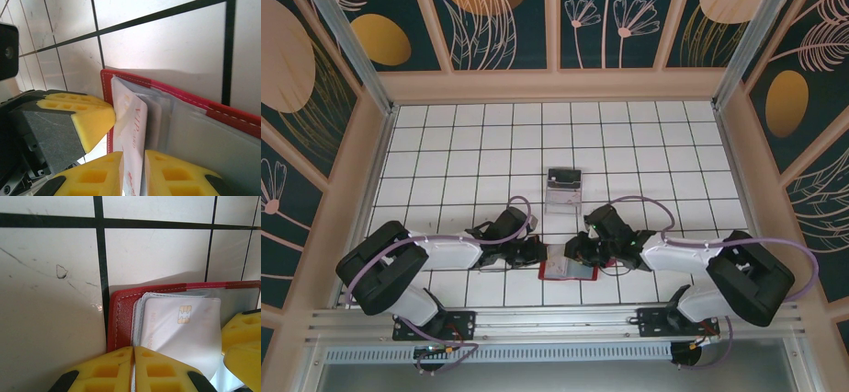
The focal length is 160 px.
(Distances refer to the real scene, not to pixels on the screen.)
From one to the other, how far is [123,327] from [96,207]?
0.186ft

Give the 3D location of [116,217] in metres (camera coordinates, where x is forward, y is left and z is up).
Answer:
(0.070, 0.006, 0.034)

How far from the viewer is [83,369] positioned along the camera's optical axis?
0.212 feet

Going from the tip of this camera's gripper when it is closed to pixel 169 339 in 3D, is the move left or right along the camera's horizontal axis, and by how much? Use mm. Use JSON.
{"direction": "right", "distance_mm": 23}

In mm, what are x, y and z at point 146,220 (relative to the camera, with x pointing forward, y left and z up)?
(81, -9, 37)

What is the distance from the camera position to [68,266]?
0.203 feet

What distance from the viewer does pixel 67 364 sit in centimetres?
7.2

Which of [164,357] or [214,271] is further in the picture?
[214,271]

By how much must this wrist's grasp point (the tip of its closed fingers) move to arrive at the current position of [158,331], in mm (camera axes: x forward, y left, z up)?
(3, -16, 12)

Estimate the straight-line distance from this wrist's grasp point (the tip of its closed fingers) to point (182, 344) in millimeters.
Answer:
37

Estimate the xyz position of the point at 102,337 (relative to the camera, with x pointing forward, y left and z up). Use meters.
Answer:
(0.081, 0.014, -0.021)

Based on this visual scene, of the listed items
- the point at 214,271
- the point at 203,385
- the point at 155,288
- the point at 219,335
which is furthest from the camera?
the point at 214,271

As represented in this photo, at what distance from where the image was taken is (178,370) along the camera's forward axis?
0.208 ft

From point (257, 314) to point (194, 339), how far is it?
0.059 meters

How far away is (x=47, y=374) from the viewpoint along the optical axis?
0.067 metres

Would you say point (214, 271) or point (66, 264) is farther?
point (214, 271)

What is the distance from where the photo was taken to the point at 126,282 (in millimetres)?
83

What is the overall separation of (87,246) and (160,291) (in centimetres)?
4.9

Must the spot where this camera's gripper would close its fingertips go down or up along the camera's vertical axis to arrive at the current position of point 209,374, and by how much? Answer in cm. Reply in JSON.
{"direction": "down", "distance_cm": 2.9}

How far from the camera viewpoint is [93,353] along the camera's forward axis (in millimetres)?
80

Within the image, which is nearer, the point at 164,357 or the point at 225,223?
the point at 164,357

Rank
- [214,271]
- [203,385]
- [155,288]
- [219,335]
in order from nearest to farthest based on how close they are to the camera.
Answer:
[203,385]
[155,288]
[219,335]
[214,271]

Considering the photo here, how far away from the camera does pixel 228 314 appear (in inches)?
5.57

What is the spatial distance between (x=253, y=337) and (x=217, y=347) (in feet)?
0.082

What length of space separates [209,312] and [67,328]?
0.095 metres

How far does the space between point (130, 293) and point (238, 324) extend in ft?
0.318

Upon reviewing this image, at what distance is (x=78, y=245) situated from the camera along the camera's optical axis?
0.062 metres
